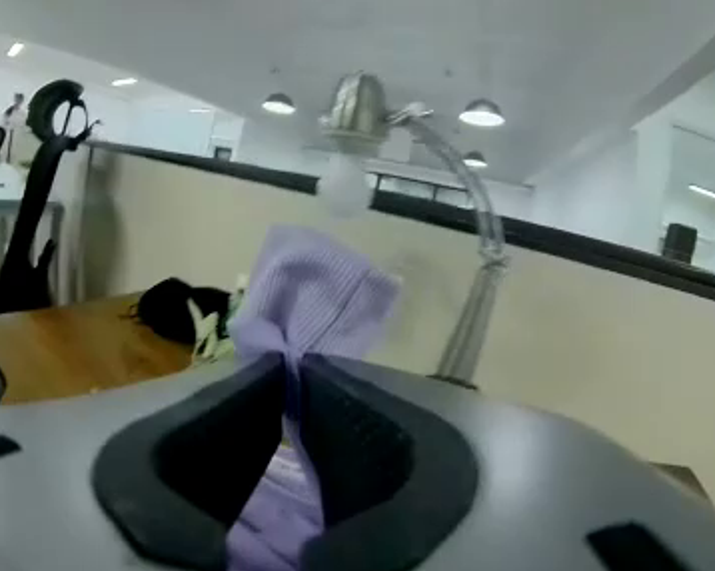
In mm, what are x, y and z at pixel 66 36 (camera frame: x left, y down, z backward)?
(3485, -2859, -1738)

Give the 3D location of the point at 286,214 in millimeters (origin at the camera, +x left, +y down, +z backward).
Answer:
(118, -118, -486)

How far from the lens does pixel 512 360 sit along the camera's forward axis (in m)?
0.416

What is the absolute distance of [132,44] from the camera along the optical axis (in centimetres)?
245.0

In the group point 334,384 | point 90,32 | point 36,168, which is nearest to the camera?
point 334,384

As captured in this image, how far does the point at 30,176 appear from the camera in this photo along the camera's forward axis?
34.8 cm

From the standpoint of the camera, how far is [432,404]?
8.8 cm

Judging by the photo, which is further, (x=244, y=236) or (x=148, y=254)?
(x=148, y=254)

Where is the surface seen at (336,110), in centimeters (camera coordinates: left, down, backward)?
(1.3, -14.3, -22.1)

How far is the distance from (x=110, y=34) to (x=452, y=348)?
4792 millimetres

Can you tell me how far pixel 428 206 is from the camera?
447mm

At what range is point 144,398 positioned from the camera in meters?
0.070

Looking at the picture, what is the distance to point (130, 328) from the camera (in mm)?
388

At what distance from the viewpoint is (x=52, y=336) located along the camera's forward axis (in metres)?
0.291

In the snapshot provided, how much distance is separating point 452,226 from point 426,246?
0.150 ft

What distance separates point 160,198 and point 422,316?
61.2 cm

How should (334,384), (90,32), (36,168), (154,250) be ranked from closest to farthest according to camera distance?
(334,384), (36,168), (154,250), (90,32)

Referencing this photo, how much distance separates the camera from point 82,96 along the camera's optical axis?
1.562 ft

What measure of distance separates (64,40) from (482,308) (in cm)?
487.4

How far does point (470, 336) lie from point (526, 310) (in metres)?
0.148

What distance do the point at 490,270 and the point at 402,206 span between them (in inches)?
7.77

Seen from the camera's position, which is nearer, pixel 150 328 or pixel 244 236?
pixel 150 328

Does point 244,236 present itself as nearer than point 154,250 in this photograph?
Yes
